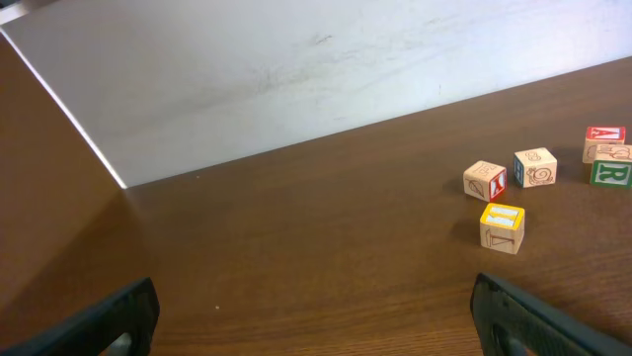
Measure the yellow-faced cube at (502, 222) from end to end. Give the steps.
Physical span ≈ 4.1 cm
Edge pixels: (498, 250), (505, 205)
Span in pixels = sqrt((505 - 498)^2 + (250 - 205)^2) = 46 px
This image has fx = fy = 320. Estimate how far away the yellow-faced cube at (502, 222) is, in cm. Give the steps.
Distance from the camera = focal length * physical span / span in pixels = 320 * 4.1 / 46 = 28.5 cm
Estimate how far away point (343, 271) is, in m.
0.326
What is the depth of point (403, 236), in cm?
34.3
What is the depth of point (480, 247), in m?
0.301
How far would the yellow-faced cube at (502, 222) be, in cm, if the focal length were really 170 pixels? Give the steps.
Distance from the camera = focal length * physical span / span in pixels = 170 * 4.1 / 46 = 15.2 cm
